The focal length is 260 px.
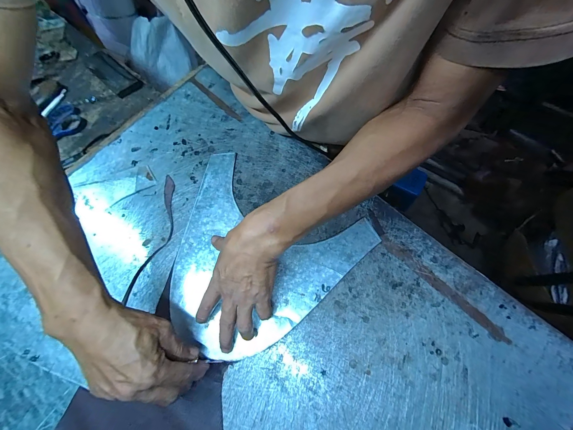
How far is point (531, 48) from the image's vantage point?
174 millimetres

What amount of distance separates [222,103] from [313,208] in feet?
1.075

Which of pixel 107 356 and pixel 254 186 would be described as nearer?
pixel 107 356

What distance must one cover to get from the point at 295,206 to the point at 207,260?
0.187m

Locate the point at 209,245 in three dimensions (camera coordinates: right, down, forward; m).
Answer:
(-0.118, 0.046, 0.390)

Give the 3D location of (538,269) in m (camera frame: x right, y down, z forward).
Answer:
(1.046, 0.226, 1.059)

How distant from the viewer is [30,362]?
340 millimetres

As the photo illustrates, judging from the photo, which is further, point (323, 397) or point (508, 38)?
point (323, 397)

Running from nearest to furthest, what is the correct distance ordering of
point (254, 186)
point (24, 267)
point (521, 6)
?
point (521, 6)
point (24, 267)
point (254, 186)

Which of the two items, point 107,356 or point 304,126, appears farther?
point 304,126

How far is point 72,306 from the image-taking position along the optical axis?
0.766 feet

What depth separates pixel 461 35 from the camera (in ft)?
0.603

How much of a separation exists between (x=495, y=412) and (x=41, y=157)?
1.885 ft

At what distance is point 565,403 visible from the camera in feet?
0.995

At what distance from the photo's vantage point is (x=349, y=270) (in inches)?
14.68

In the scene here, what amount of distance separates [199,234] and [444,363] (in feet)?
1.247

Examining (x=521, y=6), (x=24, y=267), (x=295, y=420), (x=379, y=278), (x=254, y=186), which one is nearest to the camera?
(x=521, y=6)

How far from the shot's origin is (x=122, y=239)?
400 mm

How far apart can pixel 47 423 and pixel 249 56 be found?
1.604 feet

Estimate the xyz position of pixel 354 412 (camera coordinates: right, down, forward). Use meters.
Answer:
(0.083, 0.241, 0.312)

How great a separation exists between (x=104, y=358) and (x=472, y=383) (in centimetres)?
41.5

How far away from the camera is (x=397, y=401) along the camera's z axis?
31.5cm

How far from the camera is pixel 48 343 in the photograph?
0.346 metres
